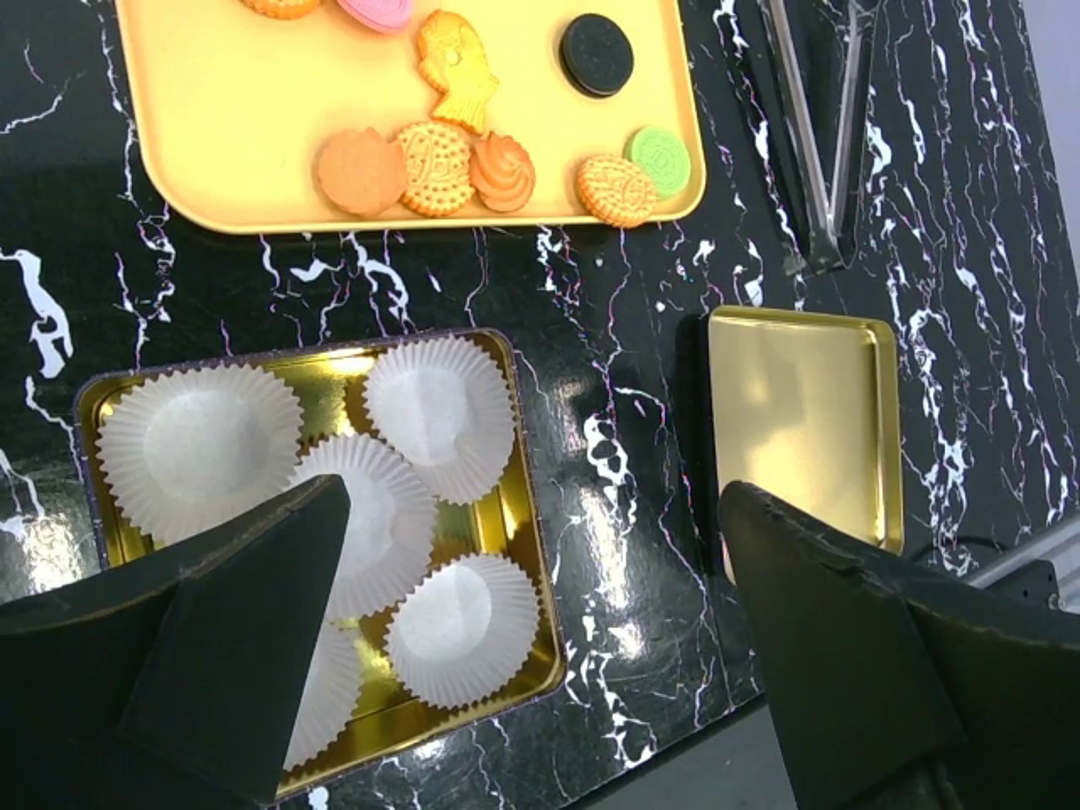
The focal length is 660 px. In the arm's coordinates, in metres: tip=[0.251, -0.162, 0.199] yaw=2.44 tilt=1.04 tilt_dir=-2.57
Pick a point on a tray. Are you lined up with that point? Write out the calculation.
Tray: at (253, 118)
Going straight down, the gripper lands at: (378, 487)
Offset right in the picture: about -0.059 m
Offset up in the picture: about 0.169 m
Picture right, in the arm's axes = (cos(yaw), sin(yaw)) = (cos(2.44), sin(2.44)) = (-0.764, 0.645)
Picture up, in the arm's axes = (-sin(yaw), cos(yaw)) = (-0.645, -0.764)
Move = offset right * picture right + offset up * picture up = -0.059 * (-0.764, 0.645) + 0.169 * (-0.645, -0.764) = (-0.064, -0.167) m
Target = tip + move = (0.251, -0.162) + (-0.064, -0.167) = (0.187, -0.329) m
Distance to move = sqrt((-0.064)^2 + (-0.167)^2) = 0.179 m
Lined up (within 0.02 m)? 0.179 >= 0.02, so no
